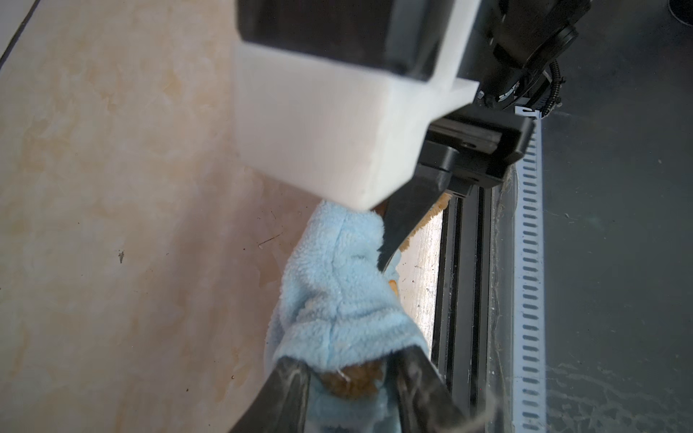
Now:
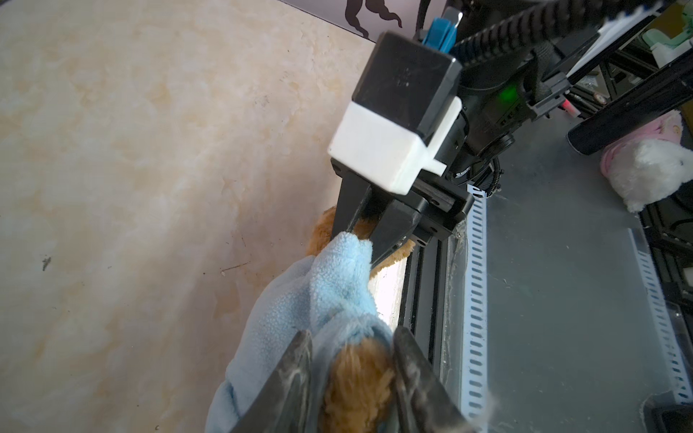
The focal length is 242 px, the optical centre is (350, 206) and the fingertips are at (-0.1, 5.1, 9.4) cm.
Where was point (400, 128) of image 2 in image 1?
[345, 68]
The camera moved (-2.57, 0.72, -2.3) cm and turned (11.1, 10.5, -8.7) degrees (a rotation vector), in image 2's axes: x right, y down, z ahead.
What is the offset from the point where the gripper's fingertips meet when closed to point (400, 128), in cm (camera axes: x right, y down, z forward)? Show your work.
Same point in image 1: (345, 68)
Lens distortion: small
Without the rotation = (345, 68) rotated by (-11.1, -10.5, 8.7) degrees = (319, 121)
Parallax in x = 319 − 400 = -81 px
Pixels from centre = 319 − 350 = -31 px
Depth = (focal length × move right − pixels from centre × move ahead) / parallax = (242 × (-2.57) − (-31) × (-2.3)) / (-81) = (-621.94 − 71.3) / (-81) = -693.24 / (-81) = 8.6 cm
Right of the camera ≈ 1.8 cm
Down from the camera ≈ -2.6 cm
From the fingertips = (right, down, depth) − fingertips = (1.8, -2.6, 8.6) − (-0.1, 5.1, 9.4) = (1.9, -7.7, -0.8) cm
Would the fingertips close on that exact spot? no
